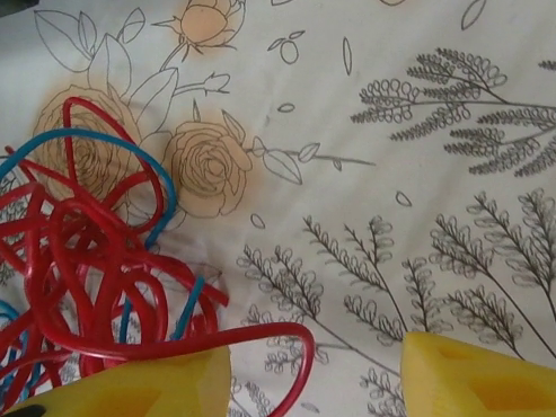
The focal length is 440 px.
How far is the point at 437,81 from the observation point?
9.4cm

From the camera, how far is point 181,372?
0.076 meters

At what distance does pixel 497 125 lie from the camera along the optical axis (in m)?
0.091

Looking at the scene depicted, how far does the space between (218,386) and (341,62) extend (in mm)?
75

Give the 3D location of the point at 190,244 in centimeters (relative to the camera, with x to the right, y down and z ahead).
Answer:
(-2.4, 1.0, 12.4)

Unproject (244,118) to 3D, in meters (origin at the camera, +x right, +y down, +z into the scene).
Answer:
(-0.009, -0.023, 0.113)

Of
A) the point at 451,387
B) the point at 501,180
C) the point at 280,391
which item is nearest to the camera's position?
the point at 451,387

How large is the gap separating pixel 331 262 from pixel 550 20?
2.82 inches

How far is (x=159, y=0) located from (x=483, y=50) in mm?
83

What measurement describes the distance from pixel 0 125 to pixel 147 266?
0.074m

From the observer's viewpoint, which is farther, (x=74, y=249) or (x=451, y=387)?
(x=74, y=249)

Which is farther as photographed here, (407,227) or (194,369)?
(407,227)

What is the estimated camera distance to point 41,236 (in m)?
0.106

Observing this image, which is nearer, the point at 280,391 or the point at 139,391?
the point at 139,391

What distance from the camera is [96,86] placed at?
129mm

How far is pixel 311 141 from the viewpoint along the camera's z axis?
107 millimetres

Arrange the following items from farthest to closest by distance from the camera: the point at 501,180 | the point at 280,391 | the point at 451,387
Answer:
the point at 280,391 > the point at 501,180 > the point at 451,387

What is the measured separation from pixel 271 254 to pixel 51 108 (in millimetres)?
82

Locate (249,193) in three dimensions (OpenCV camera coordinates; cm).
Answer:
(-0.7, -0.4, 11.5)

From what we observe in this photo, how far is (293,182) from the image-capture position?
110 millimetres

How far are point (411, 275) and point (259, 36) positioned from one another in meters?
0.069

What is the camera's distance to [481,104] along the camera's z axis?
0.300 ft

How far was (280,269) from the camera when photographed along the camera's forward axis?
0.115 metres
